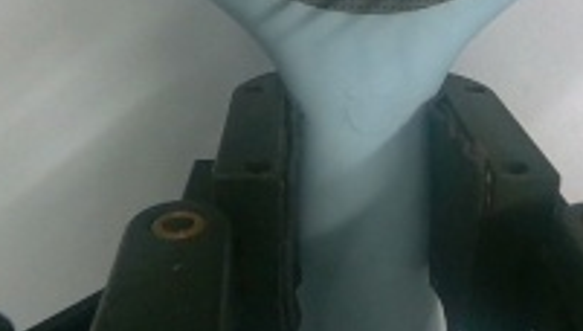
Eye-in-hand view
Operator: What distance is pixel x=404, y=15 from the camera at? I need it in millimeters. Return JSON.
Robot: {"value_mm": 79}
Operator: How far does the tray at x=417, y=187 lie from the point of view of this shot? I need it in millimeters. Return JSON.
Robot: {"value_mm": null}
